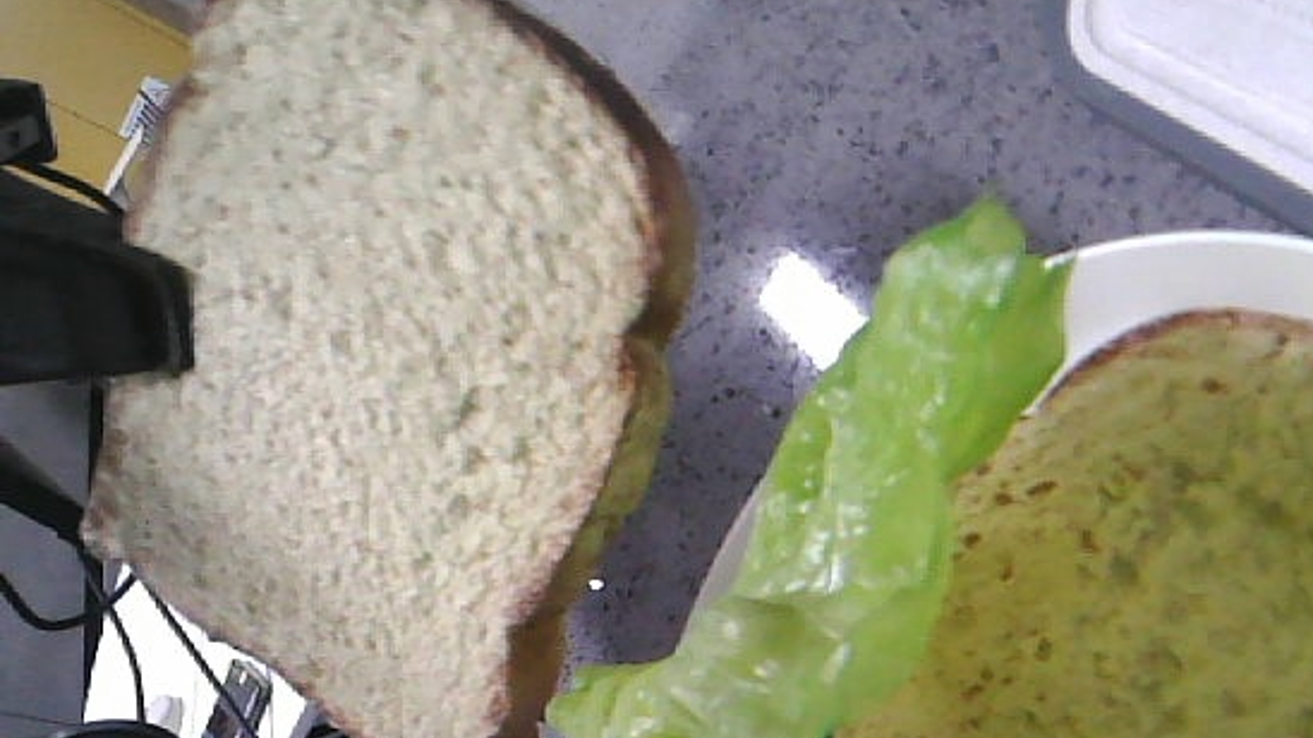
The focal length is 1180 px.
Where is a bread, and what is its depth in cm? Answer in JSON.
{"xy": [422, 214], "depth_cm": 20.2}
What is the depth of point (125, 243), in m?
0.22
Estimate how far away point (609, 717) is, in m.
0.15
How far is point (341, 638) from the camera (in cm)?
23.2
